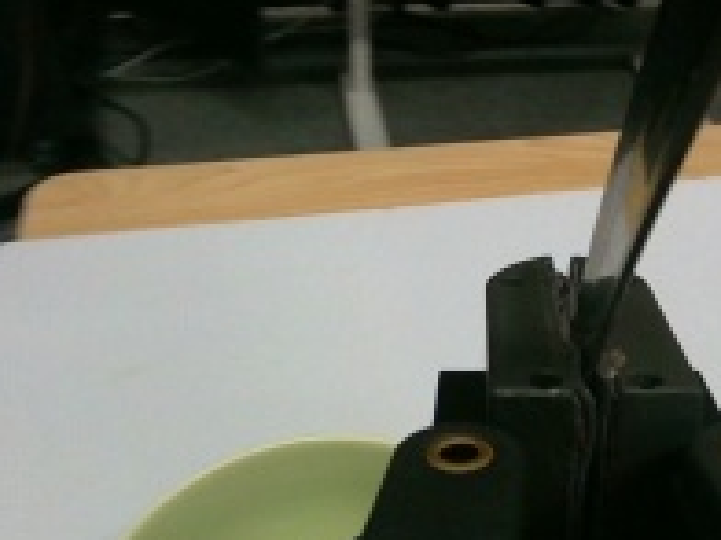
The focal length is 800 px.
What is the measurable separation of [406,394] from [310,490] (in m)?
0.106

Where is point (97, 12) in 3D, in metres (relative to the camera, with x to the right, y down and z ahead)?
(-0.572, -0.570, 1.907)

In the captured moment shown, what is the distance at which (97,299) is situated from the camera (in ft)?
1.316

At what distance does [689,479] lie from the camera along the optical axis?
0.068 metres

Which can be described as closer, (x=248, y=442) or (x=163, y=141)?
(x=248, y=442)

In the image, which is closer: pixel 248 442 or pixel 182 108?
pixel 248 442

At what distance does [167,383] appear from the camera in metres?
0.357

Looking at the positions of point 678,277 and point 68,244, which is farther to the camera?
point 68,244

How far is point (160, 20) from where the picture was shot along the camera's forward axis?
188.3cm

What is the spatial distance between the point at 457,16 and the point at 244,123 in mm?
750

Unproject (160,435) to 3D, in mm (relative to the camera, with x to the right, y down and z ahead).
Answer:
(-79, 67, 335)

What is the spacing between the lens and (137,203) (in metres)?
0.492

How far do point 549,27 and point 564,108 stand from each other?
451 millimetres

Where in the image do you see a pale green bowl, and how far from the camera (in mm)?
(240, 505), 244 mm

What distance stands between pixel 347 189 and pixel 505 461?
17.26 inches

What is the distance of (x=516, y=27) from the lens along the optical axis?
6.975ft

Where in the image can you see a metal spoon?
(671, 64)

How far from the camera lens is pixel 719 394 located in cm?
33.8

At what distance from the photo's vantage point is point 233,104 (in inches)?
71.75
